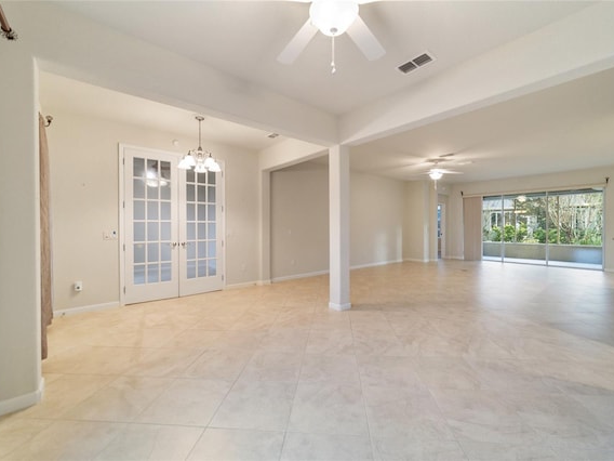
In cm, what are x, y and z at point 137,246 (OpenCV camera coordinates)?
(-284, 26, 459)

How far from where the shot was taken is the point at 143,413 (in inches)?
72.3

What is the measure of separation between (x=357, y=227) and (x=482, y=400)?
6294mm

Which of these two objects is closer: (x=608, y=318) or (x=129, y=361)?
(x=129, y=361)

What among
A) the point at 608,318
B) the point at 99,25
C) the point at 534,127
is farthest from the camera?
the point at 534,127

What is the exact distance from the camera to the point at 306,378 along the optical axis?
2209mm

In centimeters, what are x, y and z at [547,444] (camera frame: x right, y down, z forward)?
(138, 122, 146)

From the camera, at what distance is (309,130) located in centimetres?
365

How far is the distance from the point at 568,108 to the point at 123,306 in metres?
7.17

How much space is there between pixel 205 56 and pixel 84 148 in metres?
2.83

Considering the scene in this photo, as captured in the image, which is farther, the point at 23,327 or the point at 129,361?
the point at 129,361

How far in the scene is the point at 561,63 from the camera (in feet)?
6.55

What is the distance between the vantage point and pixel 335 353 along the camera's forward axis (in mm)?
2641

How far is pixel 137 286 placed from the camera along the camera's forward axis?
4565 millimetres

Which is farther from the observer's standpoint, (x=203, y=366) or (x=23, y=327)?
(x=203, y=366)

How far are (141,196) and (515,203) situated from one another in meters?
11.0

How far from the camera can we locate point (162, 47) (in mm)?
2475

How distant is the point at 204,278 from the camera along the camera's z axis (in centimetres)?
530

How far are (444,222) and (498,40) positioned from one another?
886 cm

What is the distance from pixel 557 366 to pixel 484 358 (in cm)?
58

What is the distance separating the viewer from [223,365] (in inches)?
97.5

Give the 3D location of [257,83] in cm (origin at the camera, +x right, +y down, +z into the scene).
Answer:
(-56, -169, 308)

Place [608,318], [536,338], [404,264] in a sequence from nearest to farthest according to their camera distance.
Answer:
1. [536,338]
2. [608,318]
3. [404,264]
